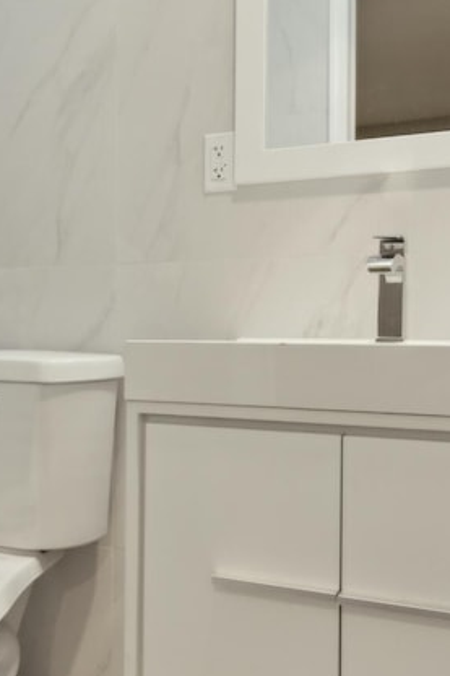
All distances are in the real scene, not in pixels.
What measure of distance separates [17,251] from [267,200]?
1.92 feet

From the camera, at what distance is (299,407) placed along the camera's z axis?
1.02 meters

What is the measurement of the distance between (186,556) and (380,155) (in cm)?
75

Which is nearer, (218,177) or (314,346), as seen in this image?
(314,346)

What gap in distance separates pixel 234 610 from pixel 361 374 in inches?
14.5

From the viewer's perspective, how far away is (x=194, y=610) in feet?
3.55

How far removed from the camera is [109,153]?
156 cm

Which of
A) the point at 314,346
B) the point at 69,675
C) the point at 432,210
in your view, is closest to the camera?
the point at 314,346

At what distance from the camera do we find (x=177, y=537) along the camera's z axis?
1.09m

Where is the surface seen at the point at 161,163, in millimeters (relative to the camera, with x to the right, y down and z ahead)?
(-128, -349, 1517)

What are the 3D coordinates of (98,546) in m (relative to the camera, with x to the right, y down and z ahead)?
(-0.26, 0.43, 1.57)

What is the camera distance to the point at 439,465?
3.15ft

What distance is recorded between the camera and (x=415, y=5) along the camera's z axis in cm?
136

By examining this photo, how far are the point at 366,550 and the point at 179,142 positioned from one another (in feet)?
2.87

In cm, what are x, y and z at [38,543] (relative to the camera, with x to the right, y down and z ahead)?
(-34, 37, 136)

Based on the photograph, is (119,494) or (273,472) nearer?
(273,472)

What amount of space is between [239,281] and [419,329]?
0.34 metres

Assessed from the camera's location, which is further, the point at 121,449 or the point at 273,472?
the point at 121,449

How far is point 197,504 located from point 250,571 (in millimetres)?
116

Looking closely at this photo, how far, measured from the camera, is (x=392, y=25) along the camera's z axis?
1365 mm

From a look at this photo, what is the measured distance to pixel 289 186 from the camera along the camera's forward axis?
4.63 feet

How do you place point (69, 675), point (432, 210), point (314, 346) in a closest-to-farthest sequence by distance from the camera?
point (314, 346) → point (432, 210) → point (69, 675)

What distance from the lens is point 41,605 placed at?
162 cm
